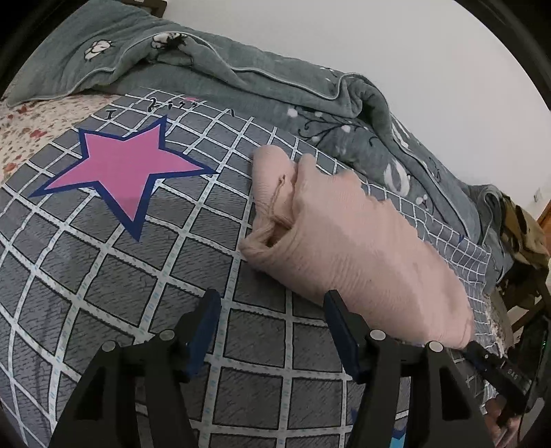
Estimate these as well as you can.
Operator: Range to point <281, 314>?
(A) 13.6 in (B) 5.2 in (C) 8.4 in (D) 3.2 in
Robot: B
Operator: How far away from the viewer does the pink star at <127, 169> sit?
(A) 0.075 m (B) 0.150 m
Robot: B
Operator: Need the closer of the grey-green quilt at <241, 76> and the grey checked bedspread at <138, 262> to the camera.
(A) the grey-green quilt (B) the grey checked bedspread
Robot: B
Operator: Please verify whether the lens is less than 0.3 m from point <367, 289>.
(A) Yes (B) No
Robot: A
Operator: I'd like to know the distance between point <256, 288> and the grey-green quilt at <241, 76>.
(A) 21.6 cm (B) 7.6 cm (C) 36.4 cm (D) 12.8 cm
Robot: C
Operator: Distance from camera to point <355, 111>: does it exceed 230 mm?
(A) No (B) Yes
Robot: B
